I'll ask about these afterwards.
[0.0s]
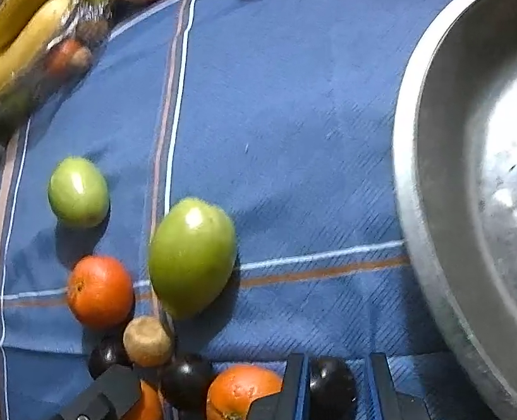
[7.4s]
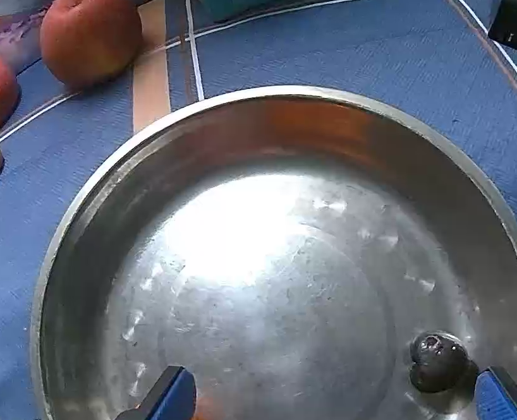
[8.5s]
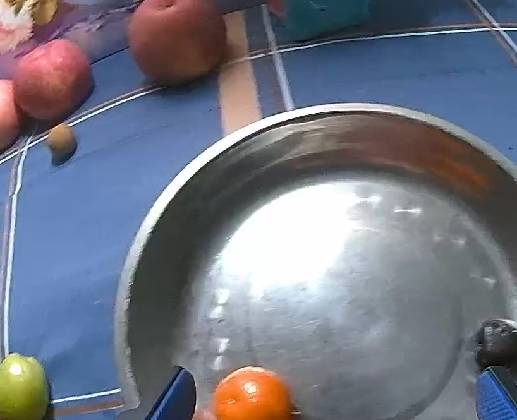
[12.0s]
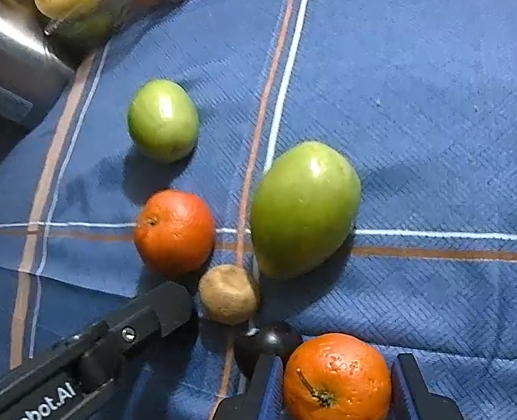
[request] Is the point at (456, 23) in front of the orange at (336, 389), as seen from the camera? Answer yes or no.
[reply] No
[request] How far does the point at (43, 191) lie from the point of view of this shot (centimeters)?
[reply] 30.1 cm
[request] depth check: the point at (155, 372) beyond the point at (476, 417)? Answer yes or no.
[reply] Yes
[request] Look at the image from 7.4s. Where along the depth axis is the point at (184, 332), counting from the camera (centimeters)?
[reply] 17.9 cm
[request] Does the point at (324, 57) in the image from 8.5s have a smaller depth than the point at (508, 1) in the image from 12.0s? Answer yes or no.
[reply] No
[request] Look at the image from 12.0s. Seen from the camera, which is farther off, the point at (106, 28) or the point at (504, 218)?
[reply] The point at (106, 28)
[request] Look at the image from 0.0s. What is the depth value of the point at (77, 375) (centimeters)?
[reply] 21.0 cm
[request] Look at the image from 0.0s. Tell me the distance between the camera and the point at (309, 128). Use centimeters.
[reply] 18.0 cm
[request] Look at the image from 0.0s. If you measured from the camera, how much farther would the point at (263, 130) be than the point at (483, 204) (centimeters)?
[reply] 6.0 cm
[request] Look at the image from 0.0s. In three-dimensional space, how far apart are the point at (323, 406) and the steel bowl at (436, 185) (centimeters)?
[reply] 8.9 cm
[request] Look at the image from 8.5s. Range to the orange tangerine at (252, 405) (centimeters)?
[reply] 14.8 cm
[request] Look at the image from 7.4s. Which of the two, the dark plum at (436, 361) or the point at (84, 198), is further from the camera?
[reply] The point at (84, 198)
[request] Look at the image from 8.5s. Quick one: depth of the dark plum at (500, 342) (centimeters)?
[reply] 14.4 cm
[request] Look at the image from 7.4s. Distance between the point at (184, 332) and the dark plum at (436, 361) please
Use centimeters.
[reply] 11.6 cm
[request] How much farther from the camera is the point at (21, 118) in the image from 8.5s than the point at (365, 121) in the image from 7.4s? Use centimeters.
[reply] 15.0 cm
